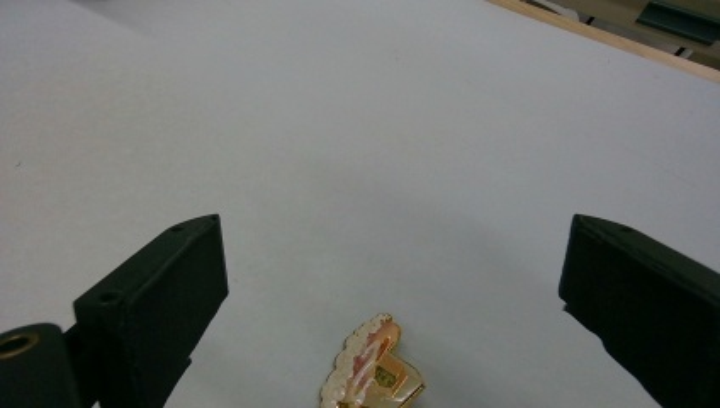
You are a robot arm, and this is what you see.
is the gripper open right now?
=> yes, its two jaws are spread wide apart.
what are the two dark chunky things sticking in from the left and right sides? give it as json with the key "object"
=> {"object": "gripper jaws"}
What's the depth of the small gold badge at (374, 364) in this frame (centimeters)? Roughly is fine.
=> approximately 12 cm
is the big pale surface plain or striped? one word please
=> plain
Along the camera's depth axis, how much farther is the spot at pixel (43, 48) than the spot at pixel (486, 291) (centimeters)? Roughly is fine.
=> approximately 6 cm
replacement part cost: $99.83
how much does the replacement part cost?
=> the replacement part costs $99.83.
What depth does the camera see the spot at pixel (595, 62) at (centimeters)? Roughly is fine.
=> approximately 30 cm
